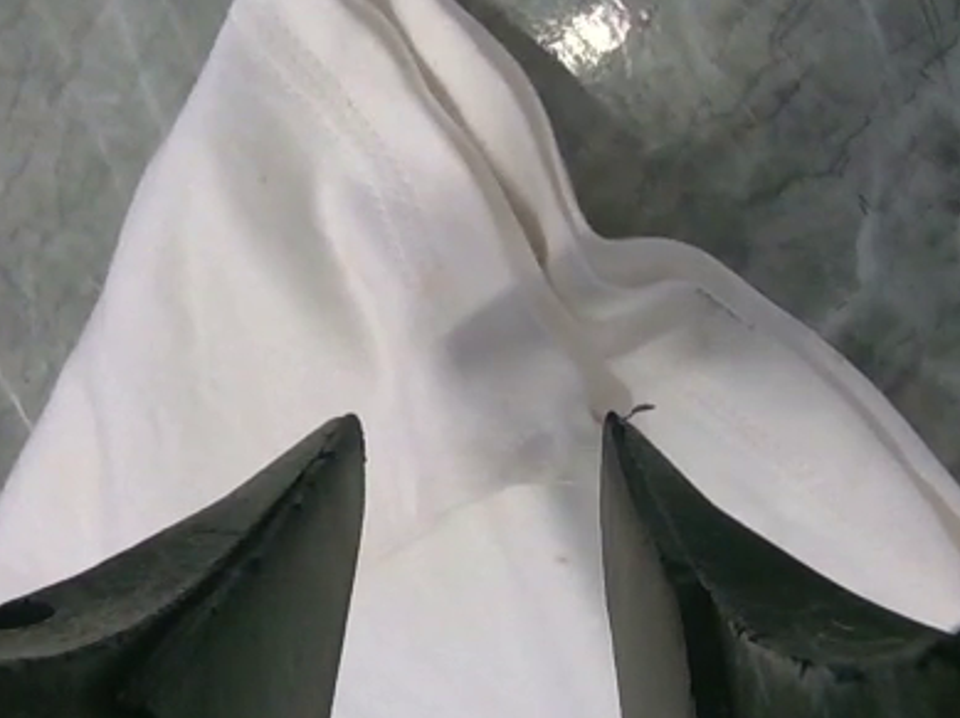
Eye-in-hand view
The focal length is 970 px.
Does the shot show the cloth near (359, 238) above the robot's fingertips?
yes
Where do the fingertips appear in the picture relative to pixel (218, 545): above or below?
above
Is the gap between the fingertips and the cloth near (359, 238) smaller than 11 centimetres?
yes
